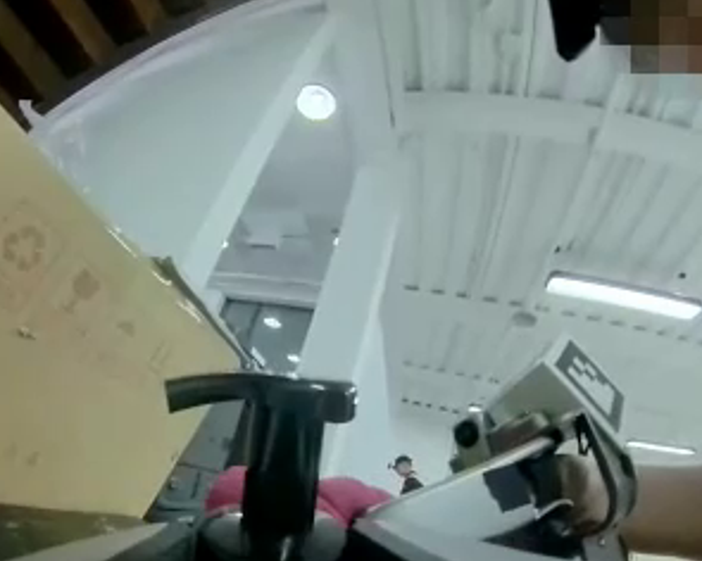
I need to know: is the surface at column 139, row 82 nearer the camera than the black pump-top plastic soap dispenser at column 255, row 483 is? Reply YES or NO.
NO
I need to know: is the surface at column 365, row 236 nearer the camera than the surface at column 105, row 483 is? Reply YES or NO.
NO
I need to know: is the surface at column 284, row 464 nearer the camera than the surface at column 3, row 512 is? Reply YES or NO.
YES
Depth reading at the surface at column 327, row 39 (millimetres)?
Around 1410 mm.
camera to the surface at column 348, row 293 distance pls
Use millimetres.
Somewhere near 1629 mm.
